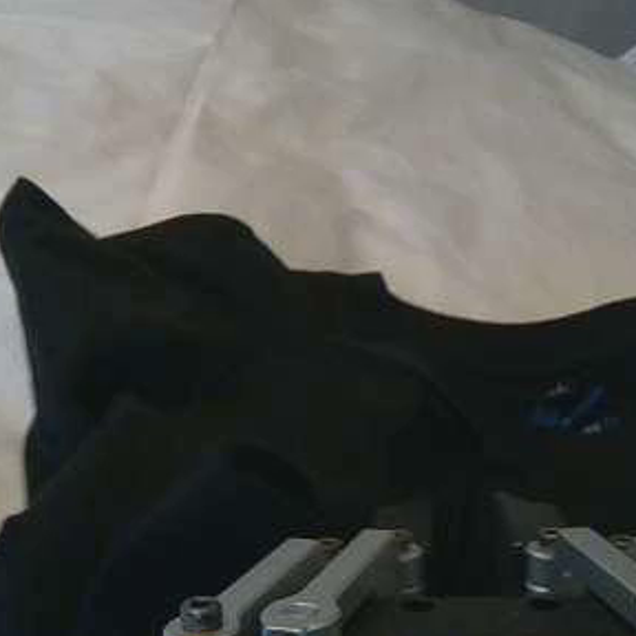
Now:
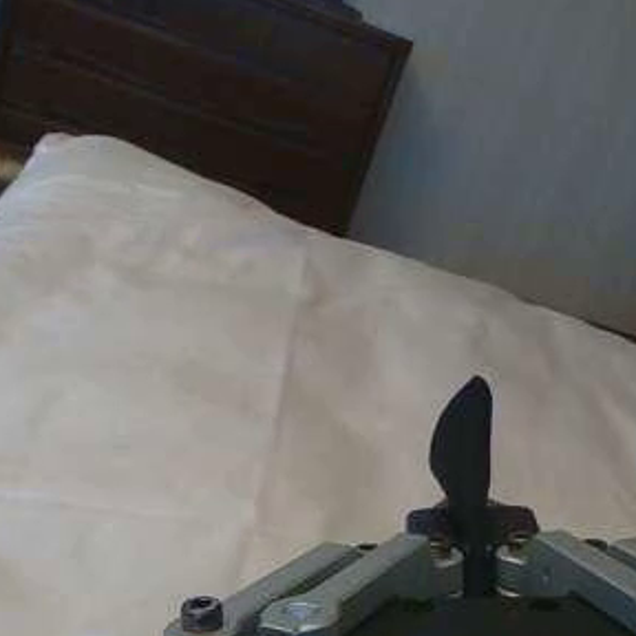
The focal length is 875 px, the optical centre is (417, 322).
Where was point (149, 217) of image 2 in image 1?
out of view
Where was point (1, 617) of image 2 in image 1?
[1, 58]
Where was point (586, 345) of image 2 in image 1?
[535, 36]
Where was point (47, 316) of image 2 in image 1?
out of view
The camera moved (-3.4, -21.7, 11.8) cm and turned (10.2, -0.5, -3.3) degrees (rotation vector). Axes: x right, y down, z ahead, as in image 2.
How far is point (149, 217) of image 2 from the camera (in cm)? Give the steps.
Same point in image 1: out of view, so can't triangulate
Depth ≈ 100.9 cm
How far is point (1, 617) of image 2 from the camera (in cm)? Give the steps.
Same point in image 1: (1, 58)
Lens distortion: small
Without the rotation = (1, 58) rotated by (-10.2, 0.5, 3.3) degrees = (37, 200)
Shift in y = 200 − 617 = -417 px
Pixels from centre = 200 − 322 = -122 px
Depth = (focal length × move down − pixels from centre × move ahead) ÷ shift = (875 × (-21.7) − (-122) × 11.8) ÷ (-417) = (-18987.5 − (-1439.6)) ÷ (-417) = -17547.9 ÷ (-417) = 42.1 cm
